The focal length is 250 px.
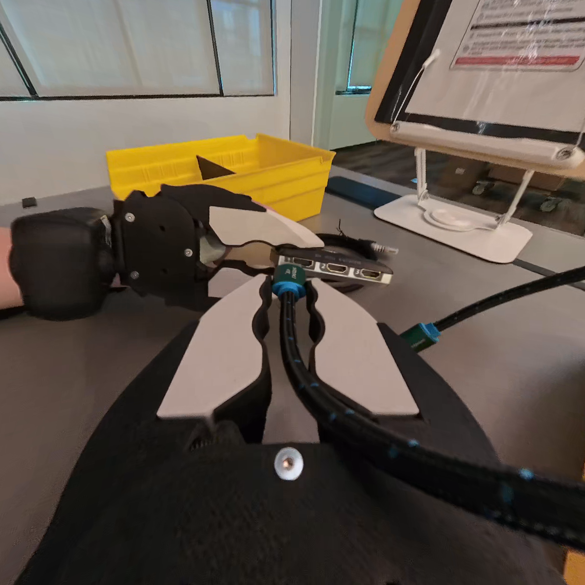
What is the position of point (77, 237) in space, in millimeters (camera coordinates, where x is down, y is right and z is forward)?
(-22, -85, 97)

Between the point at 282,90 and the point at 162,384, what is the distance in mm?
3802

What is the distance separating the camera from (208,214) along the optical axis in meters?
0.17

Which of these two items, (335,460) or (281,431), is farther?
(281,431)

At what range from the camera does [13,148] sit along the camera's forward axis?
180.7 cm

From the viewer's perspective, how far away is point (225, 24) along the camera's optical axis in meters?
2.35

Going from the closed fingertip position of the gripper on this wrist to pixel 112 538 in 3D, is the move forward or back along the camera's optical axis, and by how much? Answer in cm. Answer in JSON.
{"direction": "back", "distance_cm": 10.4}

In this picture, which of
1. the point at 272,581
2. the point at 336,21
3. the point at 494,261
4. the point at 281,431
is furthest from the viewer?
the point at 336,21

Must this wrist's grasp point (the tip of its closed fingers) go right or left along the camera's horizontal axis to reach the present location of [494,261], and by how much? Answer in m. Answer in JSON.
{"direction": "right", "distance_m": 0.288}

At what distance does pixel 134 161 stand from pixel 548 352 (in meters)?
0.59

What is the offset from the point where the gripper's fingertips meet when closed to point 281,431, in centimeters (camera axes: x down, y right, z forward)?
(10.8, -0.7, 3.3)

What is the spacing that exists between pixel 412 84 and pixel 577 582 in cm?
47.0

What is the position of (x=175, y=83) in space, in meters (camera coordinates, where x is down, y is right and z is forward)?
(-1.967, -1.098, 2.312)

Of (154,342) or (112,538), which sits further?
(154,342)

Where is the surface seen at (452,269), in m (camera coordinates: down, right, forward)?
(-0.031, 0.218, 0.335)

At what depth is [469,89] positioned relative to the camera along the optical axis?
0.988 feet

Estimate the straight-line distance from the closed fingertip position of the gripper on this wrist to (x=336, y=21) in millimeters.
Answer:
3868

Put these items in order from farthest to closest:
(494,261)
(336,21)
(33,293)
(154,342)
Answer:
(336,21) → (494,261) → (154,342) → (33,293)

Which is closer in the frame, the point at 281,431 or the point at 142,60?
the point at 281,431

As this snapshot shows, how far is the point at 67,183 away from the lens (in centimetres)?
209.2

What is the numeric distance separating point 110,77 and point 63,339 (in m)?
2.84

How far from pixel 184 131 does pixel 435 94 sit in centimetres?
286.5

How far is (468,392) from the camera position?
0.20m

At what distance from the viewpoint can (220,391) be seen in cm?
6.9

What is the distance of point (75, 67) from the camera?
6.115ft

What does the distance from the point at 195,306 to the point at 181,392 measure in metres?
0.13

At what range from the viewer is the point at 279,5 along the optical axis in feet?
8.22
